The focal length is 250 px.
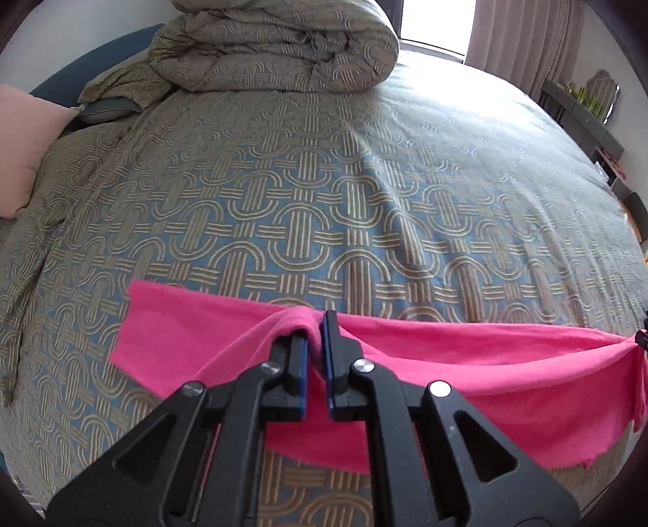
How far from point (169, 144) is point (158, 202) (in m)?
0.16

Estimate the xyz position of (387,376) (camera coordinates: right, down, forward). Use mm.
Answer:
(25, 40, 73)

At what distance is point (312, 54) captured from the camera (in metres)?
0.42

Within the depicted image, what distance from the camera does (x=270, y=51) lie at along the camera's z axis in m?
0.43

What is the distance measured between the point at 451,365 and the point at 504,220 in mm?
226

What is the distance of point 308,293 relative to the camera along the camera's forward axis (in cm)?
23.0

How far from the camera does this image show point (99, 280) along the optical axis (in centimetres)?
23.6

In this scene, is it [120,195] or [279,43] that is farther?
[279,43]

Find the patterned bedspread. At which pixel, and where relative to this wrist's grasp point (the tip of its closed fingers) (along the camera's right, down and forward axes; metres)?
(307, 194), offset (-0.007, -0.110, 0.166)

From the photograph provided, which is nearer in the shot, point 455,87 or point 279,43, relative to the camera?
point 279,43

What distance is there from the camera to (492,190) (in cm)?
29.7

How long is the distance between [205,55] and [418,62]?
0.81 m

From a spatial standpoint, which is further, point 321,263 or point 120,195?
point 120,195

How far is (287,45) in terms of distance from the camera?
41.5 cm

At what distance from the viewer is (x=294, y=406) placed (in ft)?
0.22

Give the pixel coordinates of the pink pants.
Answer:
[465,365]

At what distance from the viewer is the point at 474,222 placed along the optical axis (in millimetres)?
267

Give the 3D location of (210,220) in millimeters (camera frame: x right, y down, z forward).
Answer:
(-123, -43, 278)

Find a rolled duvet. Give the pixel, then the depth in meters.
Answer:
(280, 44), 0.415 meters

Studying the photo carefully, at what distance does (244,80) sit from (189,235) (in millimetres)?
438
